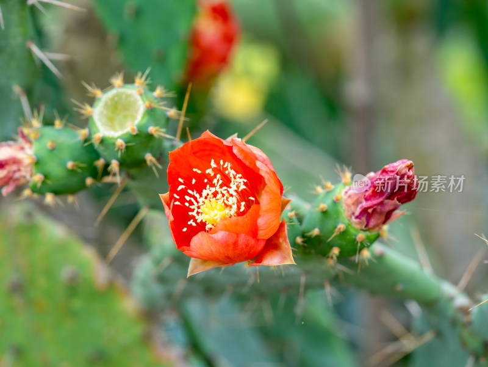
[INFO] the green cactus fruit at (129, 124) camera range: 32.7 centimeters.
[INFO] the flower center at (215, 195) distance from the red flower petal at (224, 247): 3.7 centimeters.
[INFO] depth to the flower center at (215, 195): 31.0 centimeters.
[INFO] camera depth of the orange cactus flower at (225, 204): 30.9 centimeters.
[INFO] farther of the red flower petal at (224, 247) and point (310, 251): Point (310, 251).
[INFO] nearest to cam (point (427, 182)|point (119, 311)): Point (427, 182).
